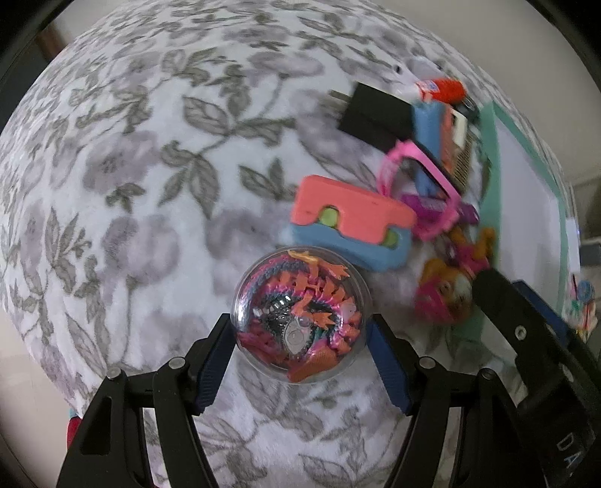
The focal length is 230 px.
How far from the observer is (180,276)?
4.95 inches

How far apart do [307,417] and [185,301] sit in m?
0.11

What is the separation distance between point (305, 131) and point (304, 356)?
5.67 inches

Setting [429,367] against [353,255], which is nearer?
[429,367]

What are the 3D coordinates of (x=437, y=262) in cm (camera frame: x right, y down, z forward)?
(10.1, 0.3, 14.9)

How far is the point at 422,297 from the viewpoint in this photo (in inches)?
5.67

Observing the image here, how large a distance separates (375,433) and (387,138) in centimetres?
22.6

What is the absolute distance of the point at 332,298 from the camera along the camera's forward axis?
4.22 inches

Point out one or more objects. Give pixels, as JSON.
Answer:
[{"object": "clear ball", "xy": [301, 314]}]

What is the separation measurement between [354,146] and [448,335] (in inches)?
6.37

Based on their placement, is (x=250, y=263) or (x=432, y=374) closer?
(x=432, y=374)

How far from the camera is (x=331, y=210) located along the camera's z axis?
12.3 cm

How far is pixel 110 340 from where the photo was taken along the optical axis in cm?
11.2

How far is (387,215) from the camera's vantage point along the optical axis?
12.0 centimetres

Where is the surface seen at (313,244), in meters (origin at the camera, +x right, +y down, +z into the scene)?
(0.007, -0.007, 0.125)

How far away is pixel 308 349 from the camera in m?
0.10

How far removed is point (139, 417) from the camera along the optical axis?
5.5cm

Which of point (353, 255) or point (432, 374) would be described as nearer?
point (432, 374)
